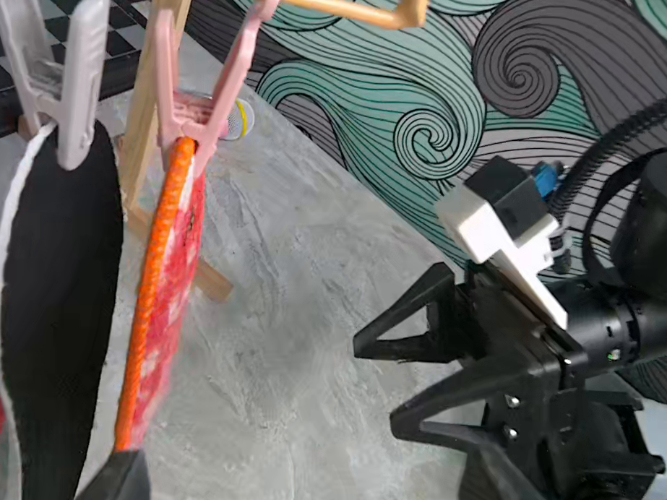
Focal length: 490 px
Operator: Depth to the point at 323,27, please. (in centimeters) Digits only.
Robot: 70.2
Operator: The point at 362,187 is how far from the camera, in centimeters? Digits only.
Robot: 71.4
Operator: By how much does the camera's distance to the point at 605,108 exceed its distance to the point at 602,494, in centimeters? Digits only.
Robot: 18.9
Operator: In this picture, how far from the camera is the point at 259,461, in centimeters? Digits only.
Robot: 42.9
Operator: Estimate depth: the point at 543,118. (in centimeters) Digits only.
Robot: 64.8
